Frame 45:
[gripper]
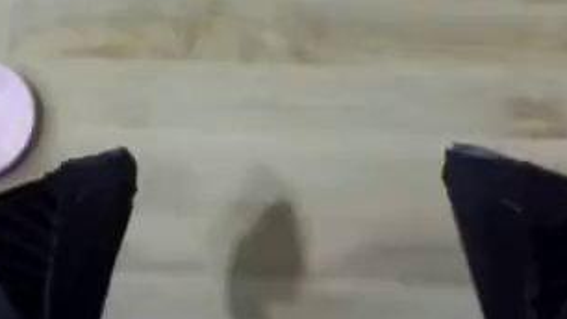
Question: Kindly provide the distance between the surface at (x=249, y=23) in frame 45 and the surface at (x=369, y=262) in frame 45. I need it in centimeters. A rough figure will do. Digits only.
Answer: 17

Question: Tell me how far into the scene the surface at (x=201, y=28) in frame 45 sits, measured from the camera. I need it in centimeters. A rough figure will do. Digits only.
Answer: 44

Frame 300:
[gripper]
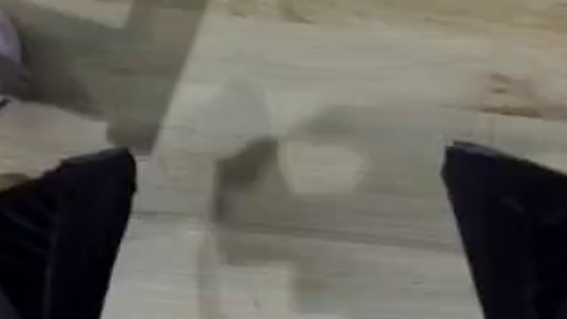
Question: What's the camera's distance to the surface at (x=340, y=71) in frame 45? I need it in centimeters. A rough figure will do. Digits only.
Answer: 43

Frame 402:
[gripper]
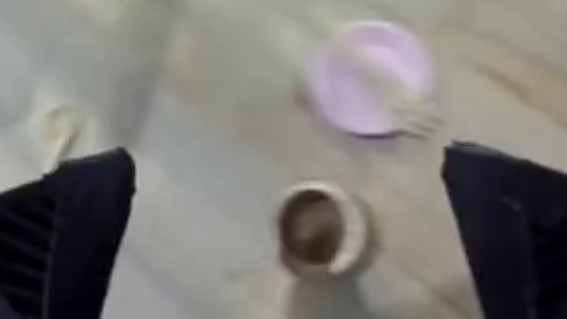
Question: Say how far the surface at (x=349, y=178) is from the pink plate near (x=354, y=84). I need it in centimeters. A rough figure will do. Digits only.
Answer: 6

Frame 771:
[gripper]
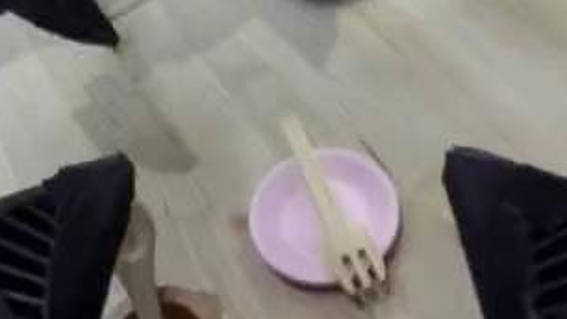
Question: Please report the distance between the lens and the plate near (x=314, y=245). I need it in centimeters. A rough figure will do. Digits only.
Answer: 36

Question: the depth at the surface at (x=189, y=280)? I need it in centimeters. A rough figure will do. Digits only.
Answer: 36

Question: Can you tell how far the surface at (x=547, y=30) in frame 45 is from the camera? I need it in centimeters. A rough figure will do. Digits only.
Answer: 43

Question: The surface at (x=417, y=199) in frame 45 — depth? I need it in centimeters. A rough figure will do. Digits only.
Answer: 42

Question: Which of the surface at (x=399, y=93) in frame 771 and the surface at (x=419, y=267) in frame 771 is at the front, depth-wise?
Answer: surface at (x=419, y=267) in frame 771

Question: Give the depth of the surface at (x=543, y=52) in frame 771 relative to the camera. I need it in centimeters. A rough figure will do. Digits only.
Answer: 41

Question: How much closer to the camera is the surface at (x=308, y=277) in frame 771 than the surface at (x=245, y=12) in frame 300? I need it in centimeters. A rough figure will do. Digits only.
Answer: 9

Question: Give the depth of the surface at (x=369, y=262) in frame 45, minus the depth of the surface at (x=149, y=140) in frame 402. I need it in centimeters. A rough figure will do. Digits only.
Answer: -8

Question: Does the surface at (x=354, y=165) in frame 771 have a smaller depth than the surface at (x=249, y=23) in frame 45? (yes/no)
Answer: Yes.

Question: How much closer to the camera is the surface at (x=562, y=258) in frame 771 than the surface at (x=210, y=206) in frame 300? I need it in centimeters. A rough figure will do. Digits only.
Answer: 29

